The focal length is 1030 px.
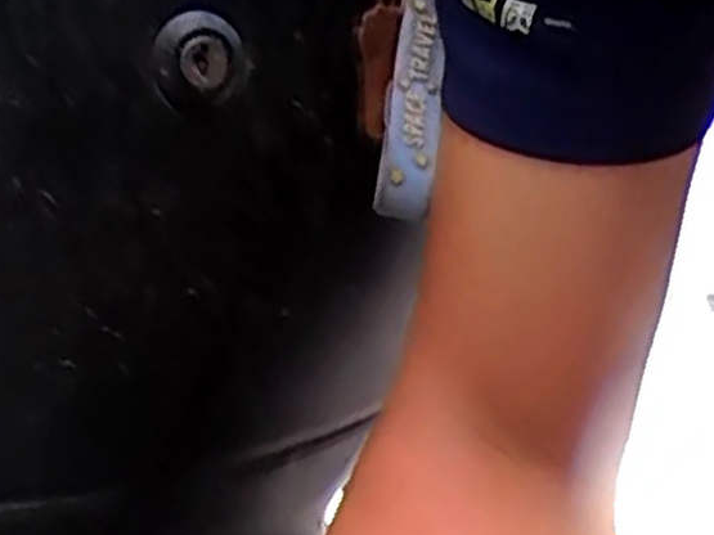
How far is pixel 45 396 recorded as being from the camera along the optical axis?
1.108 feet

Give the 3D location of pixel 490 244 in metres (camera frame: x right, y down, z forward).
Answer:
(0.038, -0.006, 0.289)

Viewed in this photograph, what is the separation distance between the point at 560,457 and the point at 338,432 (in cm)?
16.9

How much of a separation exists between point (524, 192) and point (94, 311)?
0.143 metres

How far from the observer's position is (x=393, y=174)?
32.0cm

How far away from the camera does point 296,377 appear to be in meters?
0.402

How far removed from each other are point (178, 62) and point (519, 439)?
0.494ft

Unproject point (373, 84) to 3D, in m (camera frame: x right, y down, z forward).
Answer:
(0.006, -0.060, 0.343)

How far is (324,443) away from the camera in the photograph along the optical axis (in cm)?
43.8

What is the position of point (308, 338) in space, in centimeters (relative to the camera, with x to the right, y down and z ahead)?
(-1.9, 2.7, 39.5)

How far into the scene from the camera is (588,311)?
11.27 inches

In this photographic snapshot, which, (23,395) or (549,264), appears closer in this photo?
(549,264)

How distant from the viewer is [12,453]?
13.47 inches

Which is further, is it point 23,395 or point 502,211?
point 23,395

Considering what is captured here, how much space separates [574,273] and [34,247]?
0.160 m

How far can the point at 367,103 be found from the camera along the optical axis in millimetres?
343

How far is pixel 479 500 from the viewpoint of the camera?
0.281 metres

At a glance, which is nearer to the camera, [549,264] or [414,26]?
[549,264]

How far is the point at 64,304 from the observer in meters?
0.325

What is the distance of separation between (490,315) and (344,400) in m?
0.152

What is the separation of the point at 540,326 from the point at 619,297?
24 mm
